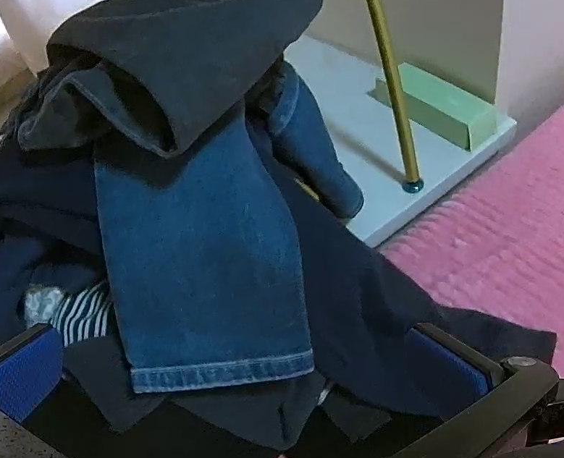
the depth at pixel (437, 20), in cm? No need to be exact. About 74 centimetres.
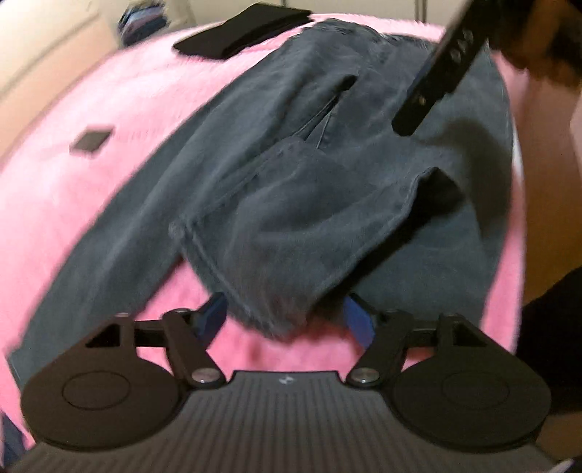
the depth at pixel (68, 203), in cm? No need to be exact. About 36 centimetres.
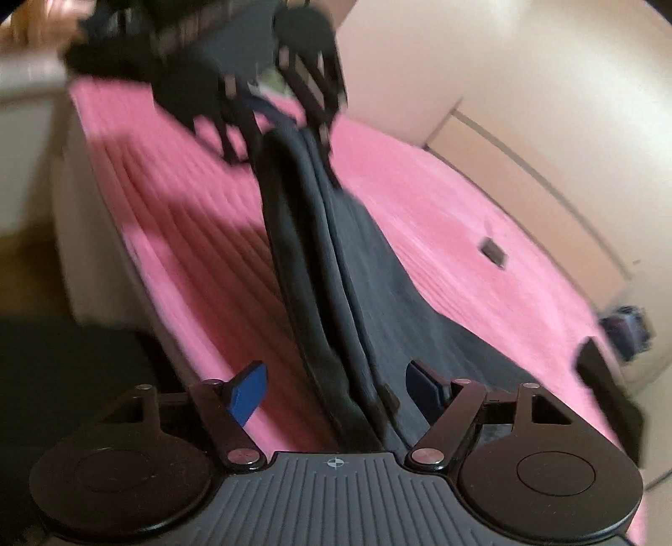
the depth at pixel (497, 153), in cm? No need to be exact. About 151 centimetres.
